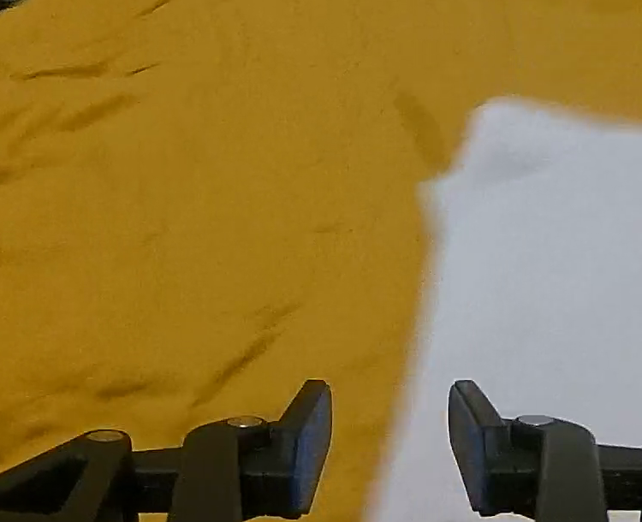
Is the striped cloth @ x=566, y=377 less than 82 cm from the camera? Not in this picture.
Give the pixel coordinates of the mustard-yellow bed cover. x=86, y=184
